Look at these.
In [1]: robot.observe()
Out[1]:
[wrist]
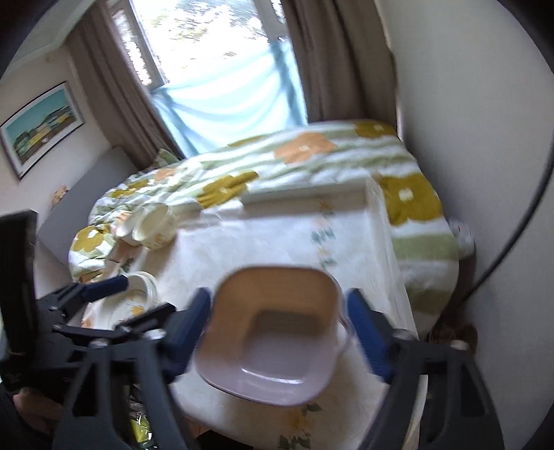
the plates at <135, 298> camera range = 32.2 cm
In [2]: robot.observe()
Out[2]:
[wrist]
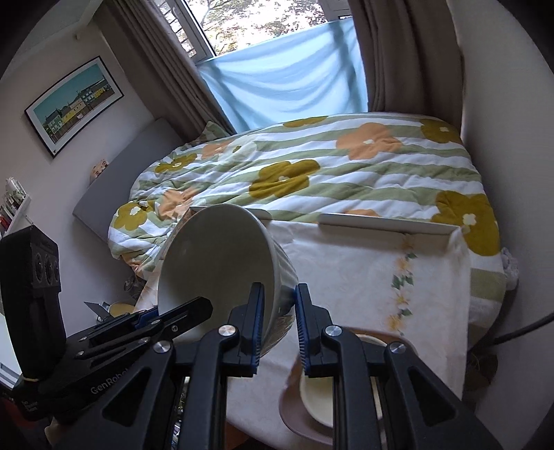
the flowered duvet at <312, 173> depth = 80.7 cm
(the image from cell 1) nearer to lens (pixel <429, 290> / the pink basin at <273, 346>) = the pink basin at <273, 346>
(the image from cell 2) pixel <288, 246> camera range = 39.9 cm
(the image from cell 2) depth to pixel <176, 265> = 15.0 cm
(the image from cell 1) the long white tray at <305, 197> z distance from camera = 38.9 cm
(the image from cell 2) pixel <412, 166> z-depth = 63.5 cm
